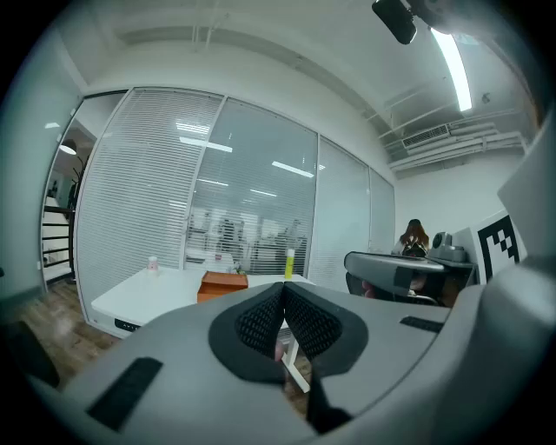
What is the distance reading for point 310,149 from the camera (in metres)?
1.30

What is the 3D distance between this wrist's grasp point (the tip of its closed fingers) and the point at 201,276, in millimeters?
875

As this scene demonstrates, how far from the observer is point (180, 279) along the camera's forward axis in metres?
0.62

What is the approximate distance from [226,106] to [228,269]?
1425 millimetres

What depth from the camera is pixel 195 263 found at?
825 mm

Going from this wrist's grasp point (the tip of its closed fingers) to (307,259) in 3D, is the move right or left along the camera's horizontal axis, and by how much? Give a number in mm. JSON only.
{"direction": "right", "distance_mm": 256}

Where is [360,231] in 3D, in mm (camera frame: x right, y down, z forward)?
(1103, 147, 1609)

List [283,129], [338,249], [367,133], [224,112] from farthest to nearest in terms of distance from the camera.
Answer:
1. [367,133]
2. [338,249]
3. [283,129]
4. [224,112]

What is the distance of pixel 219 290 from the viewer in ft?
1.95

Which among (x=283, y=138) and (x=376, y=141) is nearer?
(x=283, y=138)

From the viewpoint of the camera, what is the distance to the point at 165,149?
0.74 meters

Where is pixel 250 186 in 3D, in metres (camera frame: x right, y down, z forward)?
(-0.233, -0.278, 1.025)

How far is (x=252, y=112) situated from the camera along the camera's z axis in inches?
41.31

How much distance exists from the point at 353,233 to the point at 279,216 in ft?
3.41

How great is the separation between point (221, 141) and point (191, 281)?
1050 millimetres

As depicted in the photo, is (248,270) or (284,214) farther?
(284,214)

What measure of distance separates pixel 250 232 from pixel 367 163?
212.4cm

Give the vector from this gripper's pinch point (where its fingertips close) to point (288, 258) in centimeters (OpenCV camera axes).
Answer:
(6.5, 24.2, 88.9)

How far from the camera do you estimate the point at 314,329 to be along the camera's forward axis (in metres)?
0.07

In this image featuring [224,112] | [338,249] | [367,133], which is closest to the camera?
[224,112]

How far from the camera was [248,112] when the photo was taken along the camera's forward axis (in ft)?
3.39

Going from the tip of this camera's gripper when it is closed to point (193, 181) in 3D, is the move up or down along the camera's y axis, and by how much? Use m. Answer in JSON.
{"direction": "up", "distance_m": 0.341}

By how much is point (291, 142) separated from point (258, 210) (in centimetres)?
79.2

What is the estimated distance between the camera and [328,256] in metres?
1.33

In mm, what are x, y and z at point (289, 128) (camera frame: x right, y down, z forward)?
(108, -978, 1214)

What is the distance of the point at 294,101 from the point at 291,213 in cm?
141.1

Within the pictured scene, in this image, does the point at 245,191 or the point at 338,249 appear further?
the point at 338,249
